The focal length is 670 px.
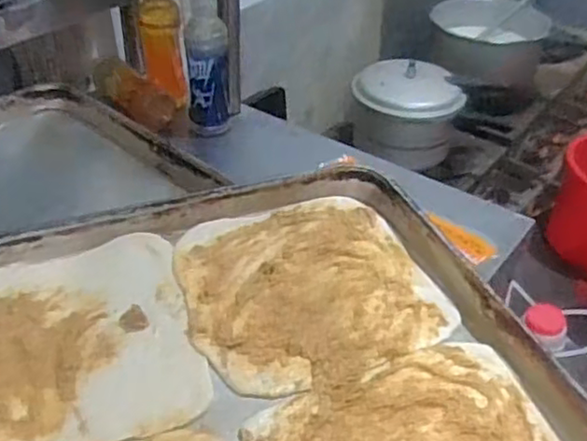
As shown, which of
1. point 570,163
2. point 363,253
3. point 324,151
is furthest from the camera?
point 570,163

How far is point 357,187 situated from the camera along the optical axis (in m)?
0.59

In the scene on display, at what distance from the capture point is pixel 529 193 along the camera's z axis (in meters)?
1.93

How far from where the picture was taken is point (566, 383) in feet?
1.38

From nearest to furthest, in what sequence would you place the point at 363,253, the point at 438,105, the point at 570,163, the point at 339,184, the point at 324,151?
the point at 363,253, the point at 339,184, the point at 324,151, the point at 438,105, the point at 570,163

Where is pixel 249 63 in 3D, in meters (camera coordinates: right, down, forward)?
(-0.111, -0.397, 1.698)

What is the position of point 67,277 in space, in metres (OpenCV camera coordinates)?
(-0.174, 0.044, 0.513)

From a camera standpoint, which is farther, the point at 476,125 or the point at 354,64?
the point at 354,64

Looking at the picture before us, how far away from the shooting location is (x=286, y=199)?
1.927 ft

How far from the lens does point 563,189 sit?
217.8 cm

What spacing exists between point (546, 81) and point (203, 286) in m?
1.86

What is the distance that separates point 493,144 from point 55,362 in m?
1.67

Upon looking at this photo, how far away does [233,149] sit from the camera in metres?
1.12

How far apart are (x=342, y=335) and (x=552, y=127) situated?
201.2cm

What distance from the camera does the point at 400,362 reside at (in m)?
0.46

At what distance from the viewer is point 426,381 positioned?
0.44m

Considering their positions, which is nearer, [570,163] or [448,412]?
[448,412]

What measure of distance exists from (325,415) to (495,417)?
0.345 feet

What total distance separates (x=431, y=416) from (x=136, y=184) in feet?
1.27

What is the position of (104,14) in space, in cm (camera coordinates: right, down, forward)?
(-35.3, -38.3, 124.6)

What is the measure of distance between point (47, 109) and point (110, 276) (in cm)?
33.1

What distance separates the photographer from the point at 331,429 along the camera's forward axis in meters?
0.41

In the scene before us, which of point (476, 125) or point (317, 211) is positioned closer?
point (317, 211)
